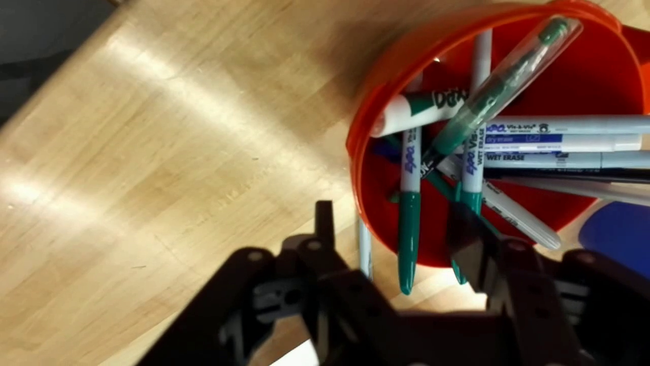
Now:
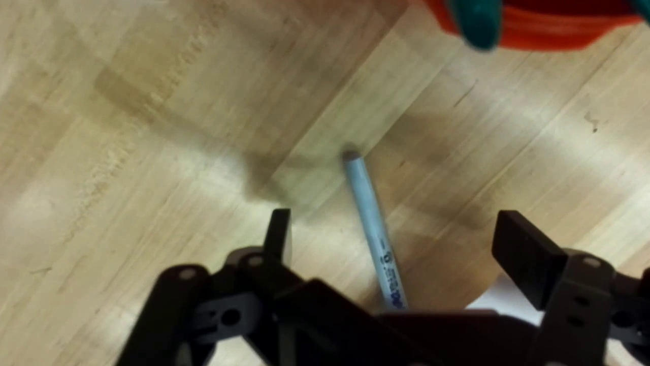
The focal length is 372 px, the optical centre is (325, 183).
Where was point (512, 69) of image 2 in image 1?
hidden
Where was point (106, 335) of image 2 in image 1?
[167, 302]
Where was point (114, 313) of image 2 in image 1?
[175, 292]
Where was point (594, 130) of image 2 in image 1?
hidden
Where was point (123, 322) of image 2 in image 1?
[180, 296]
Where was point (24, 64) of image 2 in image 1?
[155, 169]
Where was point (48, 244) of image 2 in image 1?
[143, 256]
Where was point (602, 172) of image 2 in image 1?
hidden
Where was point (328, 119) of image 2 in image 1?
hidden
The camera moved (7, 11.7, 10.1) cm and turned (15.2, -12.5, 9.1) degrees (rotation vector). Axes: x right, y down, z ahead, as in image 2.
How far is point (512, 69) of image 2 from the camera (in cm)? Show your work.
In image 1: hidden, so can't triangulate
Depth by eye ≈ 15.5 cm
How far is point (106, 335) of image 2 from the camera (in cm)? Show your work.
In image 1: (167, 302)
Lens distortion: small
Without the rotation = (167, 302) rotated by (-15.2, 12.5, -9.1) degrees = (271, 432)
Disparity in x = 271 − 106 = 165 px
Pixels from centre = 271 − 325 = -54 px
Depth = (focal length × move right − pixels from centre × move ahead) / disparity = (372 × 7 − (-54) × 10.1) / 165 = (2604 − (-545.4)) / 165 = 3149.4 / 165 = 19.1 cm
